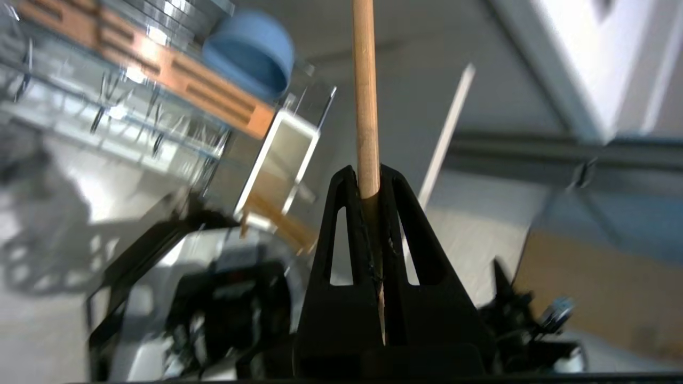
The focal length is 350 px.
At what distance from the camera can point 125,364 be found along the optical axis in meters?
0.735

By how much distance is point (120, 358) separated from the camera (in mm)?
739

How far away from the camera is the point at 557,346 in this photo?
1.850 ft
